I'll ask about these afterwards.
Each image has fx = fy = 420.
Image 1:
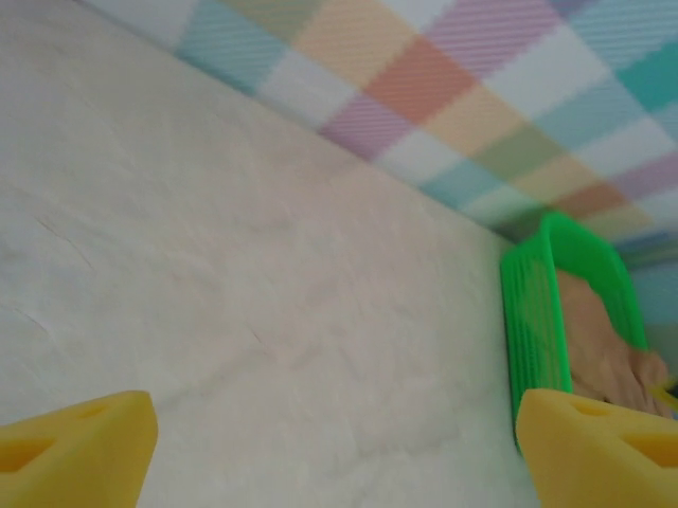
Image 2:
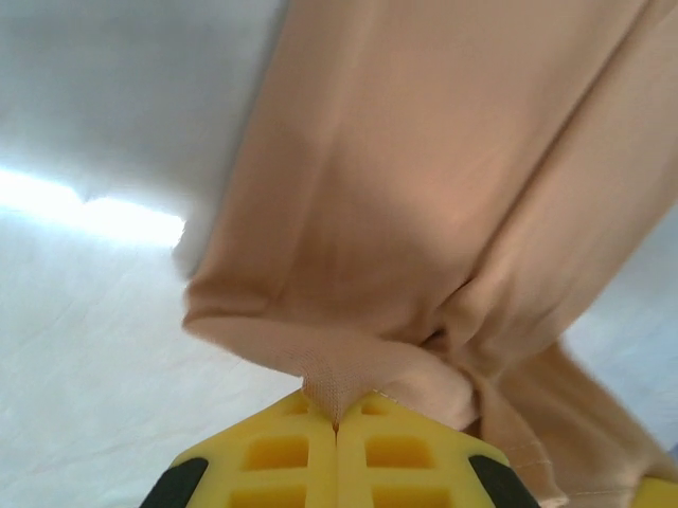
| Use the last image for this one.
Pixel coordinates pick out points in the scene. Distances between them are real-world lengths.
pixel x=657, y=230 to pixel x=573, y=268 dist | 2.4 in. |
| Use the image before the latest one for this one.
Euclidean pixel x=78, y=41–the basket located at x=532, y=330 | 23.6 in. |
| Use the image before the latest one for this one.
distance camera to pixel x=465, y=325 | 22.0 in. |
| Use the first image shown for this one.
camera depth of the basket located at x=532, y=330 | 21.9 in. |
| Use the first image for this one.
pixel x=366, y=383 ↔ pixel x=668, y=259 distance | 23.7 in. |
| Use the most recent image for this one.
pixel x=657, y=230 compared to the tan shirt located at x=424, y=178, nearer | The tan shirt located at x=424, y=178. |
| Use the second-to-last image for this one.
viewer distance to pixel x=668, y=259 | 27.2 in. |
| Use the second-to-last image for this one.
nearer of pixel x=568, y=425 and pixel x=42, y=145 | Pixel x=568, y=425. |
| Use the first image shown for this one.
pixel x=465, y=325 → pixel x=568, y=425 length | 20.0 in. |
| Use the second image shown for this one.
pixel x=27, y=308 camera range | 4.6 in. |
